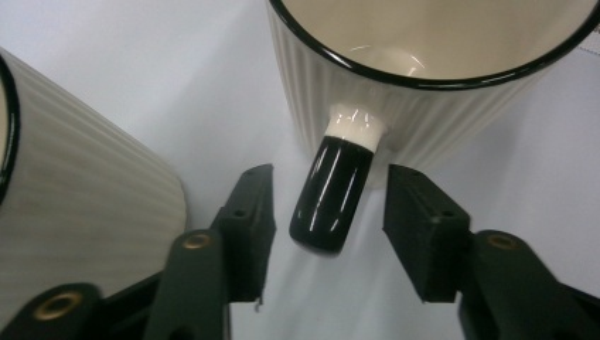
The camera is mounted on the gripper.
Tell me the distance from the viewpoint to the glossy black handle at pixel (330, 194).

About 7.6 cm

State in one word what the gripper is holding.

Nothing

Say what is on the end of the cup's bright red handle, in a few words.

The handle's end is black, not red.

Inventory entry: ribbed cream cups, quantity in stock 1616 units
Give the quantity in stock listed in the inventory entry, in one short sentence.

The quantity in stock is 1616 units.

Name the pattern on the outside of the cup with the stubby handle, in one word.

Ribbed

